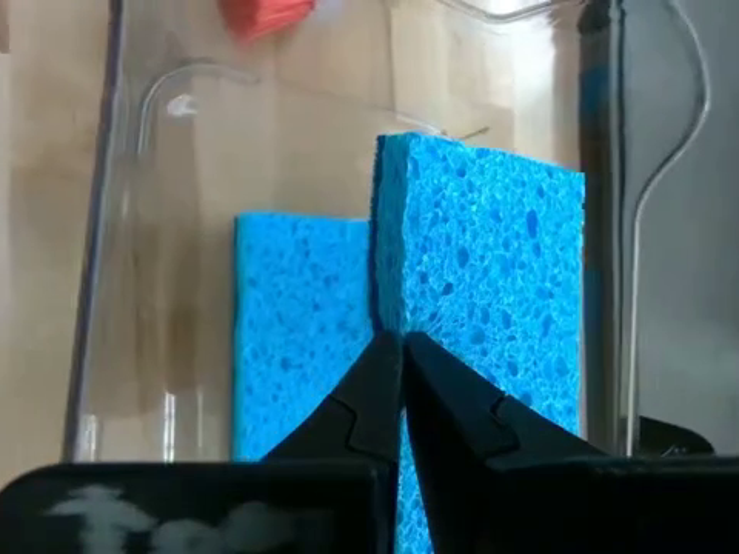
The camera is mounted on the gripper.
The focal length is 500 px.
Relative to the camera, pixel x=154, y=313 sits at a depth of 7 inches.
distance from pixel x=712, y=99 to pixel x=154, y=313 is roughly 89 inches
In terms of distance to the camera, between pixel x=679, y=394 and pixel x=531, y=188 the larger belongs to pixel x=679, y=394.
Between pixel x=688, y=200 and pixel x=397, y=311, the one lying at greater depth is pixel x=688, y=200.
